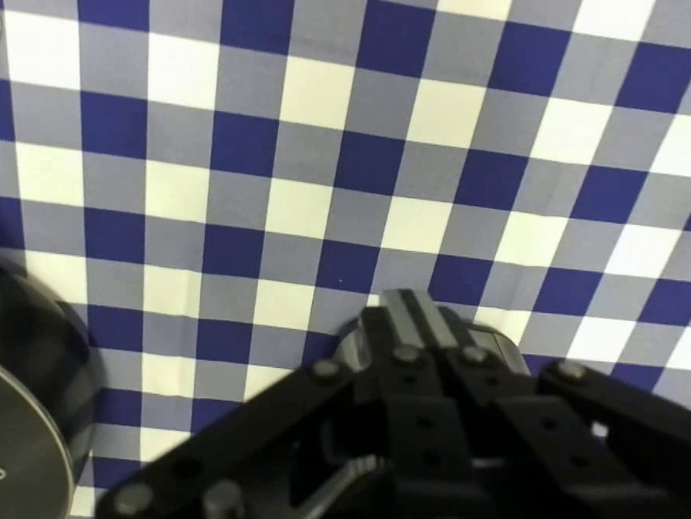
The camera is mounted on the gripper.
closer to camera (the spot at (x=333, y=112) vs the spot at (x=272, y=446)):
The spot at (x=272, y=446)
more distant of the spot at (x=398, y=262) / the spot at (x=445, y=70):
The spot at (x=398, y=262)
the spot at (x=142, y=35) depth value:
36 cm
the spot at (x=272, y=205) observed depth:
42 cm
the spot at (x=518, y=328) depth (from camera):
49 cm
